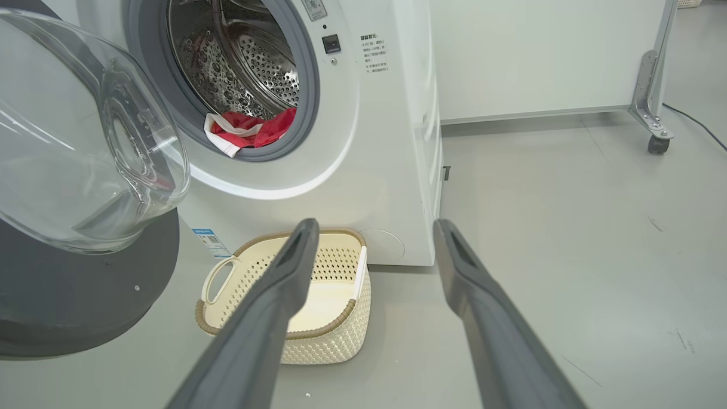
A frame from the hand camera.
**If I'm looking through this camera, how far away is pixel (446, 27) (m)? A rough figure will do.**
Maybe 0.70 m.

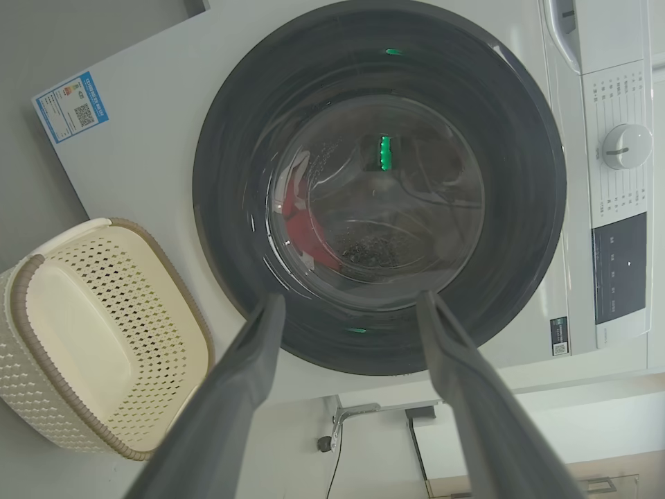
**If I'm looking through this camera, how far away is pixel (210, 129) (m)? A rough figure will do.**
Maybe 0.33 m.

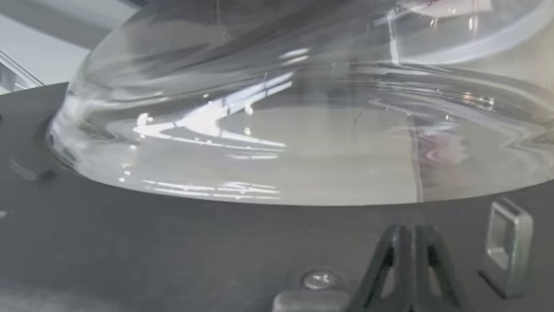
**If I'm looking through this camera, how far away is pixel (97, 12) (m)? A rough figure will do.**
Maybe 0.33 m.

